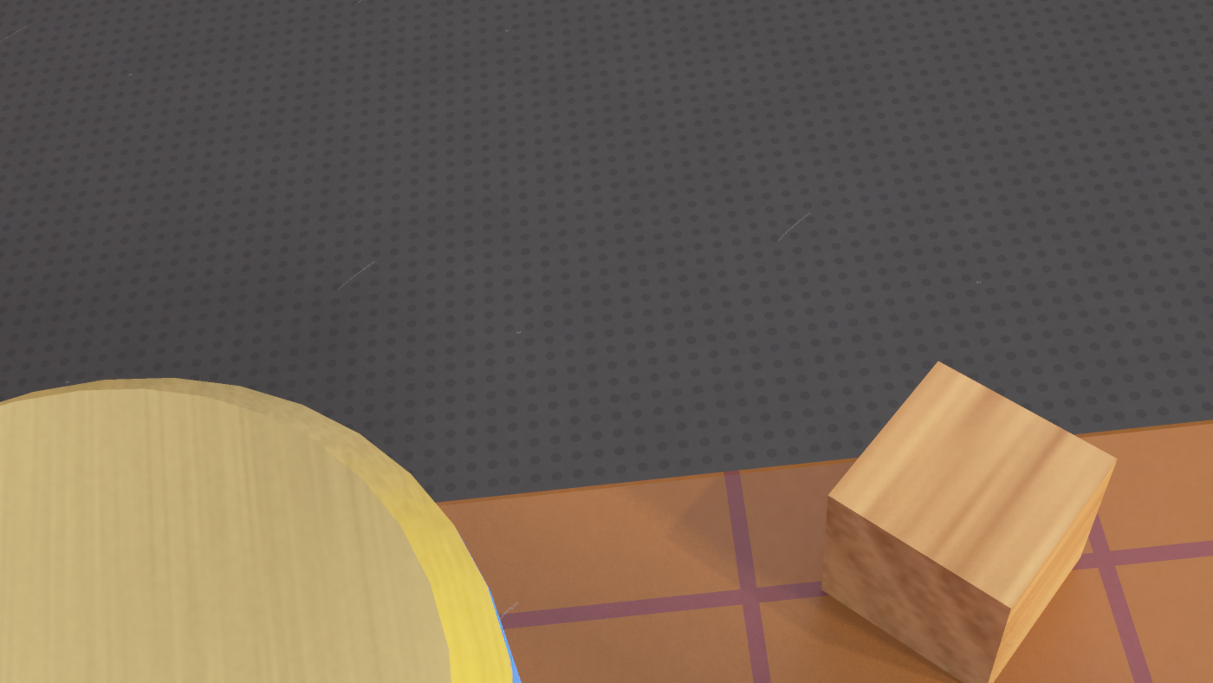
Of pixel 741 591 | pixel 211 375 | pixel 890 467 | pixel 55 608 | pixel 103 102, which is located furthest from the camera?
pixel 103 102

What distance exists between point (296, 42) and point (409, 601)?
1269 mm

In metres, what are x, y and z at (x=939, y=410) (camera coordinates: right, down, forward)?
(0.049, 0.010, 0.207)

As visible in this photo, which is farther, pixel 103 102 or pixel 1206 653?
pixel 103 102

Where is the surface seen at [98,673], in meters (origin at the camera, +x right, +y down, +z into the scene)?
(-0.038, 0.025, 0.104)

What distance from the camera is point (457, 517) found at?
238 millimetres

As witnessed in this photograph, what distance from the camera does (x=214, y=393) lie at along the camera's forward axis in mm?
121

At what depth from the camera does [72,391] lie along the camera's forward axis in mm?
121

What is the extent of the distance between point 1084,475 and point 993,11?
112.9 centimetres

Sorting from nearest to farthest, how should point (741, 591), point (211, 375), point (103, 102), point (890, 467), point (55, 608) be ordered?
point (55, 608) < point (890, 467) < point (741, 591) < point (211, 375) < point (103, 102)

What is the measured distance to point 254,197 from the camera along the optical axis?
1.19 meters

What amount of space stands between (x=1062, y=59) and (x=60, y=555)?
3.951 ft

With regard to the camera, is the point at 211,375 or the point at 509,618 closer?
the point at 509,618

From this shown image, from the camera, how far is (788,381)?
1.03 metres

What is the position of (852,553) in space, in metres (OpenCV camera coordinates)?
(0.036, 0.031, 0.208)

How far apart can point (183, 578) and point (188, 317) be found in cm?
105.2

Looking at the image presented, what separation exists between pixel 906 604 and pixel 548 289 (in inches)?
35.45

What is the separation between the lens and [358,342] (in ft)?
3.56

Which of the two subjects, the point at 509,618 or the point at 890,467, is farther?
the point at 509,618

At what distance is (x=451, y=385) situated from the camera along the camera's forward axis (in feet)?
3.45

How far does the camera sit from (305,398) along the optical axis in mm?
1057

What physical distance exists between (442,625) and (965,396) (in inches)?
4.88

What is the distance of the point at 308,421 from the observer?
11.9 centimetres
